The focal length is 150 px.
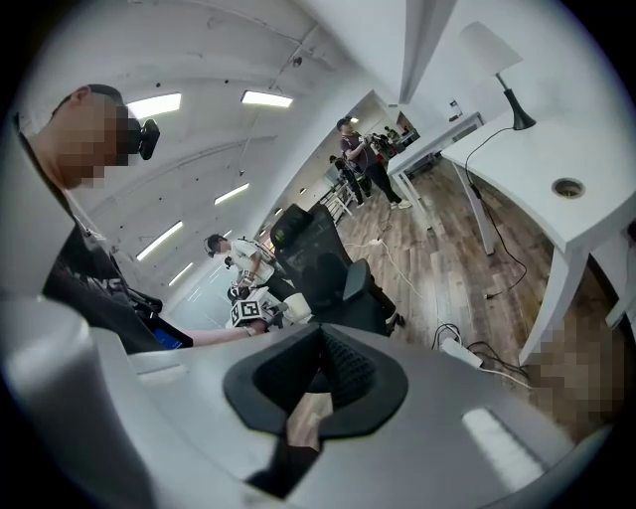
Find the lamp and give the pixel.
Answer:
(494, 58)

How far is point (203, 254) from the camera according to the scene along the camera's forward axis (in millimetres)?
4735

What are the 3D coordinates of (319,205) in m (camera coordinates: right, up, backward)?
(-0.009, 0.268, -0.883)

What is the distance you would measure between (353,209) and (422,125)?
2885mm

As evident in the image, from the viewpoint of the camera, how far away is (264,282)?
1.576 meters

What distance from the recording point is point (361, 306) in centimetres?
62.4

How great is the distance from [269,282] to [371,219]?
2244 mm

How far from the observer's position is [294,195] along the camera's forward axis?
483.7 centimetres

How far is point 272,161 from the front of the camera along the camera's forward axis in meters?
4.160

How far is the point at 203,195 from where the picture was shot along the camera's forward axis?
3.399m

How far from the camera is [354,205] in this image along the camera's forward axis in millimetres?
4472

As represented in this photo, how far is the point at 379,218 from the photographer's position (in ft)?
8.525

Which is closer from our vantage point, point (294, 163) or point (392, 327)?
point (392, 327)

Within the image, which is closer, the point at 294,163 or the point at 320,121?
the point at 320,121

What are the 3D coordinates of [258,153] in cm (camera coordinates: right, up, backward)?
(-182.3, 282.4, -378.0)

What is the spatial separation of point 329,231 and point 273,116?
3905 mm

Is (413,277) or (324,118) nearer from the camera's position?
(413,277)

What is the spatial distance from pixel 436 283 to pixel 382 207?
2.317 m
